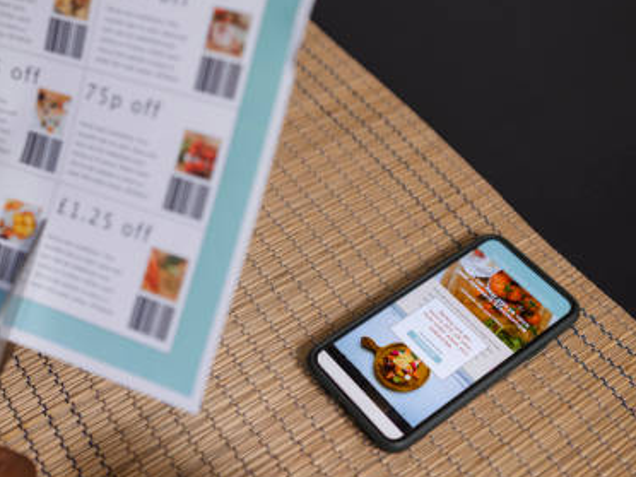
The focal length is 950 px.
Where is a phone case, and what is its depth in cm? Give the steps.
Position in the image: (472, 388)
Endpoints: (342, 406), (565, 289)
Apparent size = sqrt((565 - 342)**2 + (406 - 289)**2) = 252 px
Actual size ~ 13.2 cm
Depth = focal length * actual size / apparent size = 950 * 13.2 / 252 = 49.8 cm
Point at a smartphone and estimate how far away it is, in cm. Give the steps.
Position in the image: (441, 342)
Endpoints: (339, 400), (547, 277)
Apparent size = sqrt((547 - 339)**2 + (400 - 277)**2) = 242 px
Actual size ~ 13.6 cm
Depth = focal length * actual size / apparent size = 950 * 13.6 / 242 = 53.4 cm
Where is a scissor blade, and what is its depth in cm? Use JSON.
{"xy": [7, 317], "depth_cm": 45.9}
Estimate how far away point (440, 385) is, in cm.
51.5
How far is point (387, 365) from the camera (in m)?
0.518
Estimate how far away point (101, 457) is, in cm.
48.9
